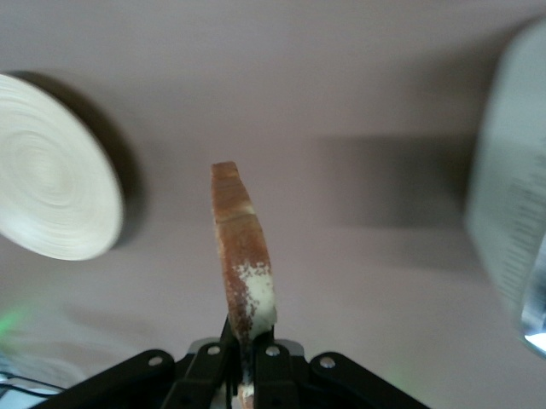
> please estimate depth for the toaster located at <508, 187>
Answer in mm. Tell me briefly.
Depth: 269 mm.
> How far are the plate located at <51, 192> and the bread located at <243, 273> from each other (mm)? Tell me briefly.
~529 mm
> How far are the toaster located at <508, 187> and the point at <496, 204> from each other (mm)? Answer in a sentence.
My estimate is 27 mm.
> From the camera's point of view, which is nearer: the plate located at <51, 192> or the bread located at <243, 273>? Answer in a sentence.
The bread is the nearer one.
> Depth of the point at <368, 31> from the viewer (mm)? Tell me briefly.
Somewhere near 329 mm.
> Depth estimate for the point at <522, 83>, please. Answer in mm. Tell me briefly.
Estimated at 258 mm.
